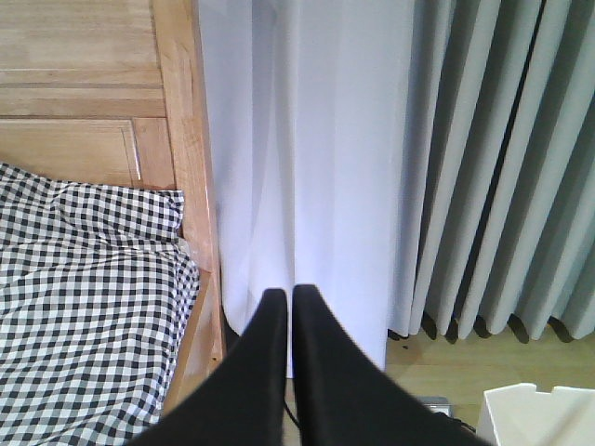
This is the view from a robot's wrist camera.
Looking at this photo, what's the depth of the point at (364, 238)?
103.2 cm, roughly.
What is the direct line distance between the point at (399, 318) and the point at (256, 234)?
~52.6 cm
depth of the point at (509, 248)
Estimated at 122.1 cm.
